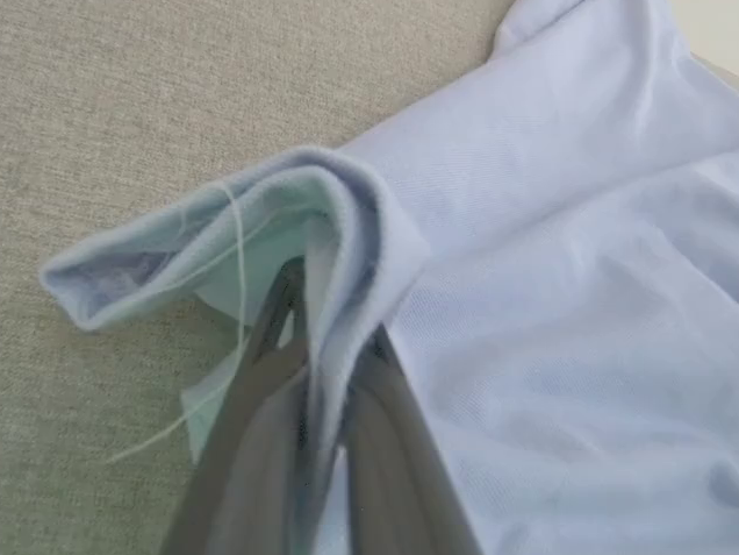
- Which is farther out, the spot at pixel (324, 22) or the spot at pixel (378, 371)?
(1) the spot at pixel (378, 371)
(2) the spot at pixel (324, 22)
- (2)
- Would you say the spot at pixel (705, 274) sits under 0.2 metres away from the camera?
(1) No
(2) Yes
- (1)
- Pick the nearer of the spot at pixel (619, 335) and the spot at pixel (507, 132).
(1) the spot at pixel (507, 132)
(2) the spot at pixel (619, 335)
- (2)
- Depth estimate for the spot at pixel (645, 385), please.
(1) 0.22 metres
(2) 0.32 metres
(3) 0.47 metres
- (1)
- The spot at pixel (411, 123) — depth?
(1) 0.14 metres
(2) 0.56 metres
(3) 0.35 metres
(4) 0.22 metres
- (4)
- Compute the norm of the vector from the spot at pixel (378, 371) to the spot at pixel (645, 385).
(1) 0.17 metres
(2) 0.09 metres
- (1)
